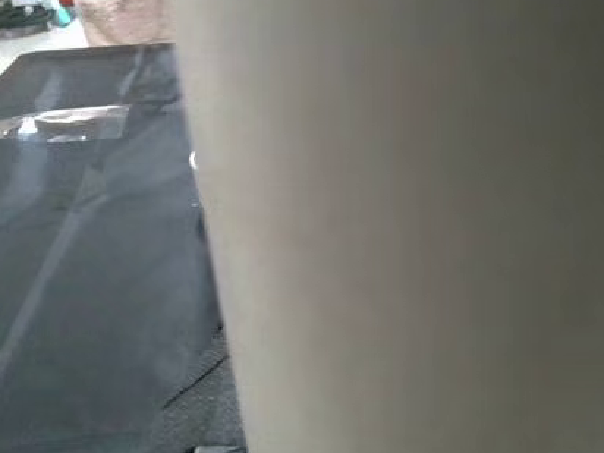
> How far off is the spot at [461, 93] from whoever took this picture in cm?
Approximately 3.9 centimetres
> Distance of the spot at [131, 129] relative to the spot at [66, 88] in cm?
Approximately 14.3 centimetres
> So which is further, the spot at [581, 198] or the spot at [110, 2]?
The spot at [110, 2]
> Pick the farther one: the spot at [6, 392] or the spot at [503, 138].
The spot at [6, 392]
> For this image, determine the depth of the spot at [66, 88]. [cm]
Approximately 63.4 centimetres
> Tell me if the spot at [131, 129] is nearer to the camera than 30 centimetres. Write 1 for yes and 0 for no.
0
